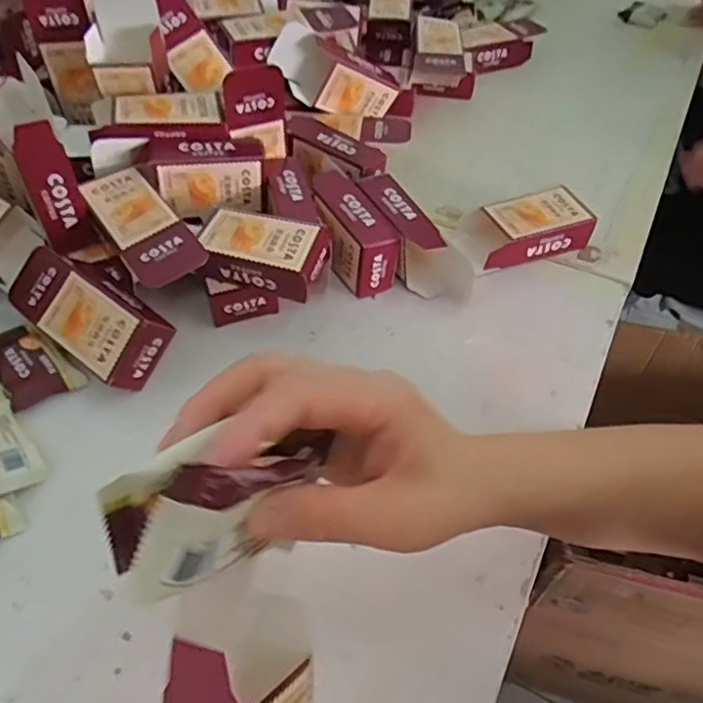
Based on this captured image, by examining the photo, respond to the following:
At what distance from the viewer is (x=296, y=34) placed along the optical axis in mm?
637

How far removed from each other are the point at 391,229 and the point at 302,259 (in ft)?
0.297

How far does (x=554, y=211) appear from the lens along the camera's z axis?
580 millimetres

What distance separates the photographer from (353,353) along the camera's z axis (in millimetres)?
514

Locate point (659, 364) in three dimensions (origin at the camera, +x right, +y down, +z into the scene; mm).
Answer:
(434, 19, 889)

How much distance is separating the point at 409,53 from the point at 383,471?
69.5 centimetres

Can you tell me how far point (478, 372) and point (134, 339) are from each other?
0.856ft

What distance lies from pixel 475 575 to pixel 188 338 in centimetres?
28.7

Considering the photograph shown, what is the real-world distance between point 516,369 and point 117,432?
0.306m

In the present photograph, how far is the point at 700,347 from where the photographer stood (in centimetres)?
85.3

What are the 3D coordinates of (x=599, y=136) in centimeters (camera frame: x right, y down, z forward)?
(35.9, -31.1, 91.1)

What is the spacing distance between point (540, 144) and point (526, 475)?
761 millimetres

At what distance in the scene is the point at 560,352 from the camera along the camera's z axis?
0.516 meters

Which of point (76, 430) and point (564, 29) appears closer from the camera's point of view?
point (76, 430)

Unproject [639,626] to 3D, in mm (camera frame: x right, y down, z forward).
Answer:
(336, 321, 736)

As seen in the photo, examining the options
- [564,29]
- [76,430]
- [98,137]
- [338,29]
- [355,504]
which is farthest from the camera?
[564,29]

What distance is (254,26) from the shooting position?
2.150 feet

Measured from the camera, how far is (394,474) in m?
0.227

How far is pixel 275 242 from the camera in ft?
1.606

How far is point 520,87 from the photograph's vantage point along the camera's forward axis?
2.830 ft

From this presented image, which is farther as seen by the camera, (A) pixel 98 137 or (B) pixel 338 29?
(B) pixel 338 29

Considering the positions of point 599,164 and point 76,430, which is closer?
point 76,430

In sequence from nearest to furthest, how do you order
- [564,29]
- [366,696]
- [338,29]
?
[366,696], [338,29], [564,29]
